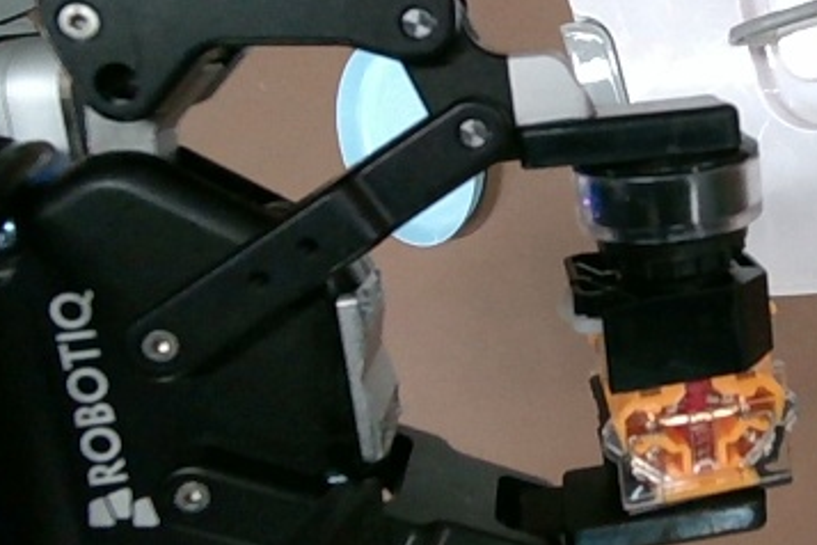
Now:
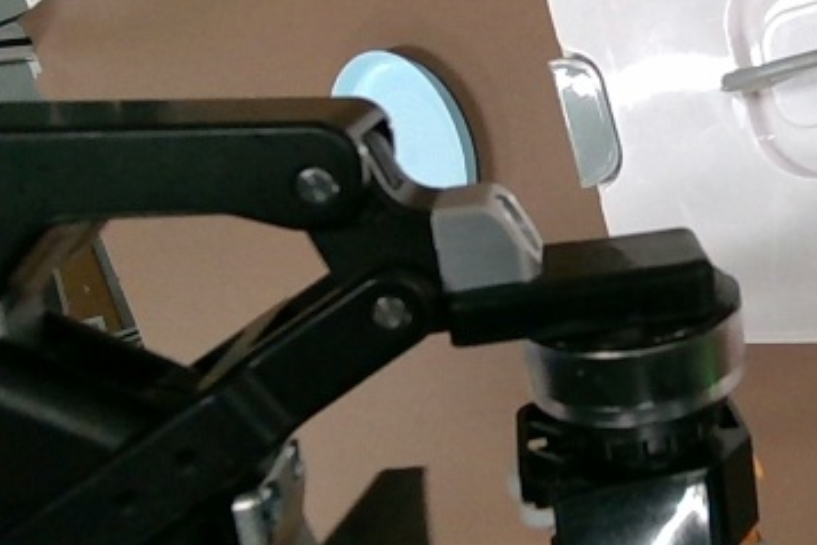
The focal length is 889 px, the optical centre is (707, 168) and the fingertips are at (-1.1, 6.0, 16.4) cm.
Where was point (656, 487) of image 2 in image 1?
[688, 302]
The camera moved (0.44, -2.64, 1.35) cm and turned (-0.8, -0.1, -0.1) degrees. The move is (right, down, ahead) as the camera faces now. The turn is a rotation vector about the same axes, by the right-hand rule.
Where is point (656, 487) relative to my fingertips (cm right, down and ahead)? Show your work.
In image 1: (688, 302)
Lens distortion: small
Corrected for the turn = (688, 302) rotated by (0.8, 0.1, 0.1) degrees = (689, 289)
Shift in y = 289 - 487 = -198 px
Pixels from centre = 289 - 168 = 121 px
Depth = (focal length · move down - pixels from centre · move ahead) / shift = (889 · (-2.64) - 121 · 1.35) / (-198) = (-2346.96 - 163.35) / (-198) = -2510.31 / (-198) = 12.7 cm
Right of the camera = (x - centre x) · depth / focal length = (656 - 707) · 12.7 / 889 = -0.7 cm
Down from the camera = (y - centre y) · depth / focal length = (487 - 168) · 12.7 / 889 = 4.6 cm
From the fingertips = (right, down, depth) - fingertips = (-0.7, 4.6, 12.7) - (-1.1, 6.0, 16.4) = (0.4, -1.4, -3.7) cm
Would the fingertips close on that exact spot? no
